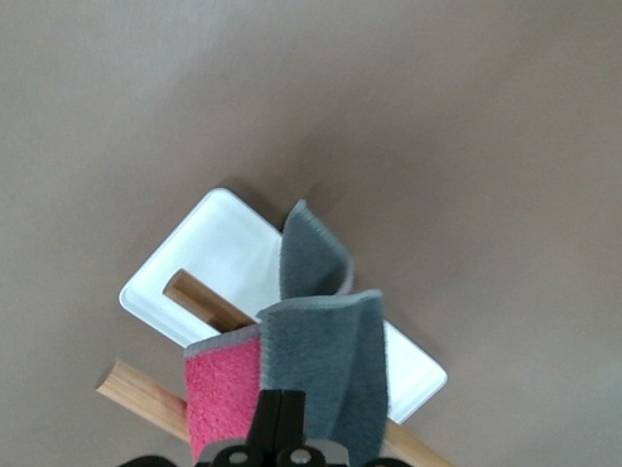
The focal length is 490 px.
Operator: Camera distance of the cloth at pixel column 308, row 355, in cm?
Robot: About 21.1 cm
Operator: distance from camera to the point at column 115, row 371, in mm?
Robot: About 209 mm
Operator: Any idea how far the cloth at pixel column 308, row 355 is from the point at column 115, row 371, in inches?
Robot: About 3.3 in
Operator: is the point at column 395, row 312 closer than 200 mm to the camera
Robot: Nope
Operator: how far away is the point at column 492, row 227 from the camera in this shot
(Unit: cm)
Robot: About 36.2 cm
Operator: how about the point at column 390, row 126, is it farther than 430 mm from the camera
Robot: Nope
